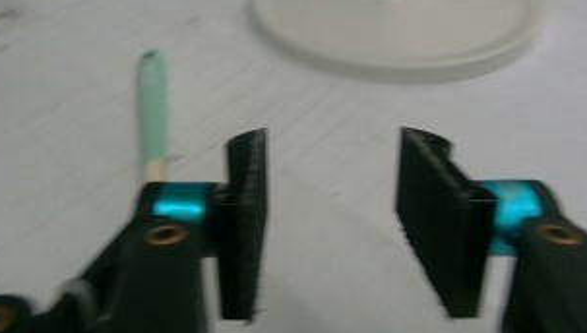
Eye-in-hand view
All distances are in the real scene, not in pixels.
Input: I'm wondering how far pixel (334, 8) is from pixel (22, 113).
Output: roughly 208 mm
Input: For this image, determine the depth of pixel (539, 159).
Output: roughly 201 mm
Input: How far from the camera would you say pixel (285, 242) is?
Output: roughly 175 mm
